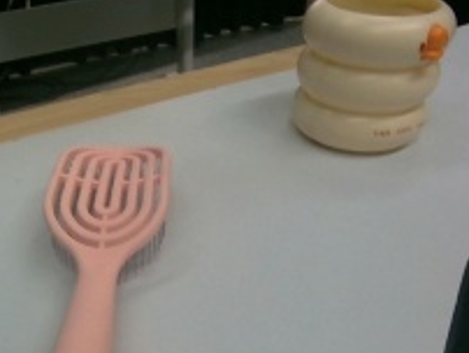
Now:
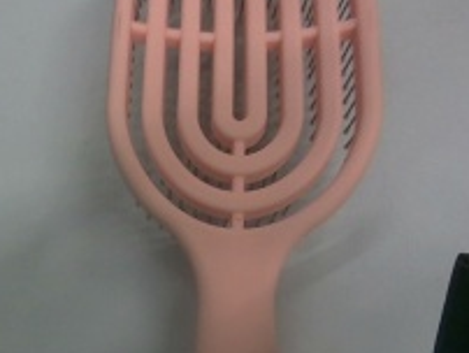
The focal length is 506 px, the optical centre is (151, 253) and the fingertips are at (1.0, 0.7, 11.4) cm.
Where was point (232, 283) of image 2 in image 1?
[95, 268]
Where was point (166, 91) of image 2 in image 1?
[73, 199]
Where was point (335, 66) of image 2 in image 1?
[149, 190]
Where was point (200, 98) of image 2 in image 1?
[89, 201]
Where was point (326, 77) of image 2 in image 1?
[145, 194]
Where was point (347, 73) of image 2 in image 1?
[154, 192]
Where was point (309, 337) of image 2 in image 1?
[142, 317]
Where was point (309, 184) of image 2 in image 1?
[136, 229]
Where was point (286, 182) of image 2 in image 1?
[125, 228]
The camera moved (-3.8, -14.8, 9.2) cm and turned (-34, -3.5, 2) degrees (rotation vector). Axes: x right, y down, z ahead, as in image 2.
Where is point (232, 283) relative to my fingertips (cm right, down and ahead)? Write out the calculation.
Same point in image 1: (95, 268)
Lens distortion: small
With the camera's turn undone = (95, 268) rotated by (34, 3.5, -2) degrees = (114, -64)
Parallax in y = -64 - 283 = -347 px
Pixels from centre = -64 - 253 = -317 px
Depth = (focal length × move down - pixels from centre × move ahead) / parallax = (506 × (-14.8) - (-317) × 9.2) / (-347) = (-7488.8 - (-2916.4)) / (-347) = -4572.4 / (-347) = 13.2 cm
Right of the camera = (x - centre x) × depth / focal length = (232 - 151) × 13.2 / 506 = 2.1 cm
Down from the camera = (y - centre y) × depth / focal length = (283 - 253) × 13.2 / 506 = 0.8 cm
Offset = (right, down, depth) - fingertips = (2.1, 0.8, 13.2) - (1.0, 0.7, 11.4) = (1.1, 0.1, 1.8) cm
Between the fingers? no
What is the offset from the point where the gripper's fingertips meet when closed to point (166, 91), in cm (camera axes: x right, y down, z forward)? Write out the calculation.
Same point in image 1: (73, 199)
Lens distortion: small
With the camera's turn undone = (73, 199) rotated by (34, 3.5, -2) degrees = (78, -167)
Parallax in y = -167 - 91 = -258 px
Pixels from centre = -167 - 253 = -420 px
Depth = (focal length × move down - pixels from centre × move ahead) / parallax = (506 × (-14.8) - (-420) × 9.2) / (-258) = (-7488.8 - (-3864)) / (-258) = -3624.8 / (-258) = 14.0 cm
Right of the camera = (x - centre x) × depth / focal length = (166 - 151) × 14.0 / 506 = 0.4 cm
Down from the camera = (y - centre y) × depth / focal length = (91 - 253) × 14.0 / 506 = -4.5 cm
Offset = (right, down, depth) - fingertips = (0.4, -4.5, 14.0) - (1.0, 0.7, 11.4) = (-0.6, -5.2, 2.6) cm
Between the fingers? no
